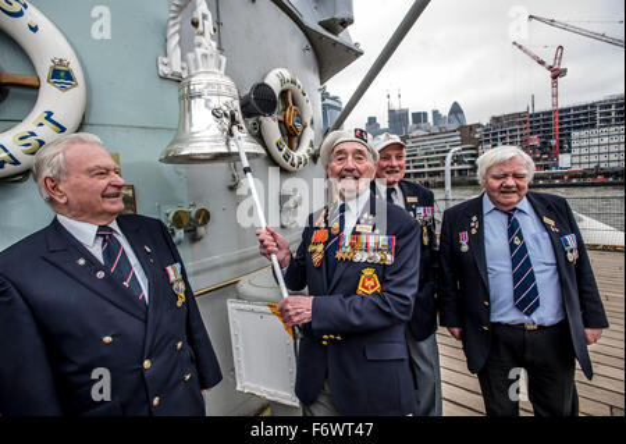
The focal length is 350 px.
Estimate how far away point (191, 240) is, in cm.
192.7
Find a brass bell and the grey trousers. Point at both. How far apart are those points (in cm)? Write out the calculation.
Brass bell: at (207, 121), depth ≈ 141.7 cm
Grey trousers: at (426, 375), depth ≈ 183.7 cm
Difference in the image plane ≈ 157.6 cm
Depth difference = 183.7 - 141.7 = 42.0 cm
Straight-line distance = √(difference in the image plane² + depth difference²) = √(157.6² + 42.0²) = 163.1 cm
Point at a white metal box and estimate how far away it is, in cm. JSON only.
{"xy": [262, 352], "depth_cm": 191.5}
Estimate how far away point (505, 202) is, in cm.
163.9
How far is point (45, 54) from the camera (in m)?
1.32
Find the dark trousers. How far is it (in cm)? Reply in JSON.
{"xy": [537, 368], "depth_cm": 158.4}
